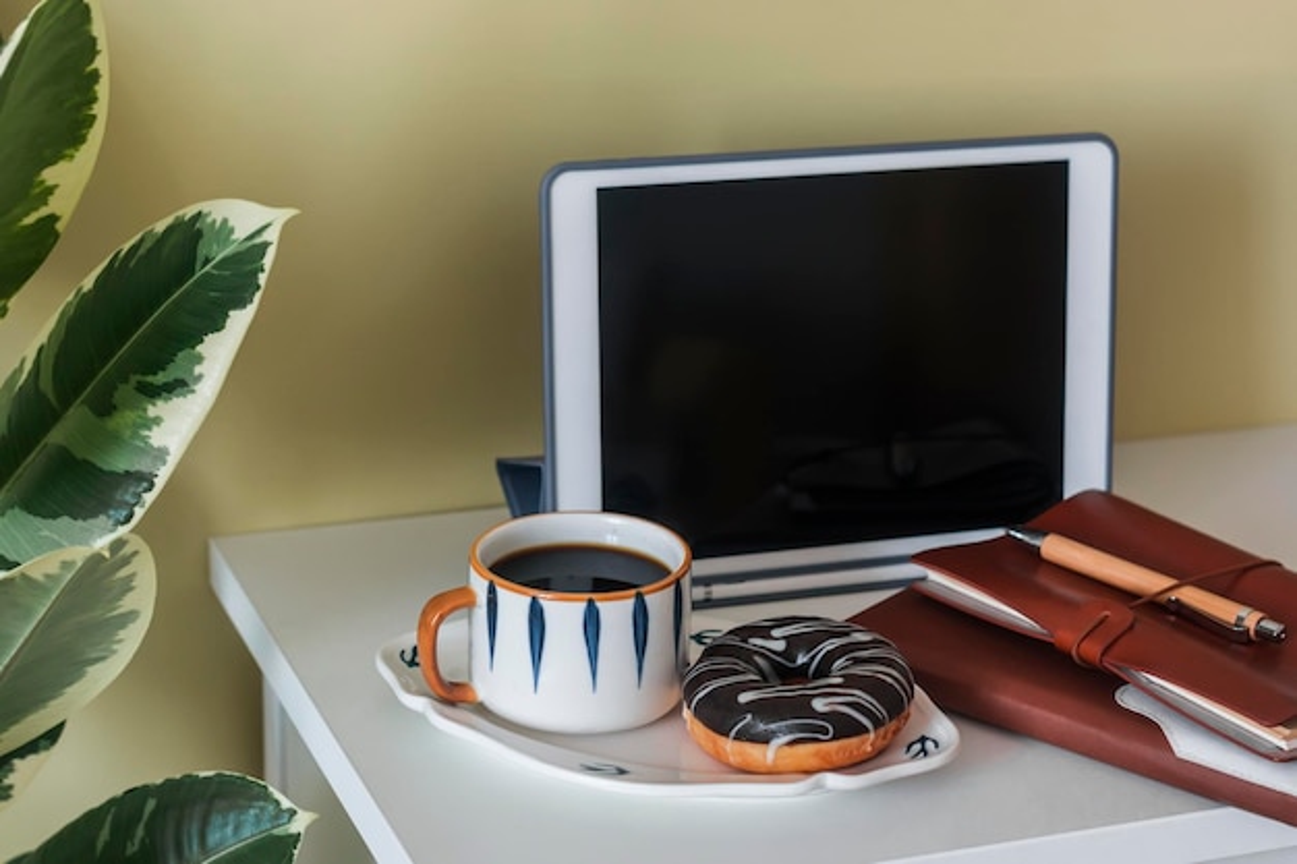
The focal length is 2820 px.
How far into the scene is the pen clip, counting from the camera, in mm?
Roughly 1148 mm
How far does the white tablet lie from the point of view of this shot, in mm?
Roughly 1260 mm
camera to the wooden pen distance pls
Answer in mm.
Roughly 1159 mm
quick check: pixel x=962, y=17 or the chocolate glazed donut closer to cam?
The chocolate glazed donut
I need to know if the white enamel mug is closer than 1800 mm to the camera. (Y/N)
Y
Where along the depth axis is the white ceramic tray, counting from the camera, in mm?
Roughly 1118 mm
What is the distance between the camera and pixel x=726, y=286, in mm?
Roughly 1239 mm
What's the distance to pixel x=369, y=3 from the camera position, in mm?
Roughly 1290 mm
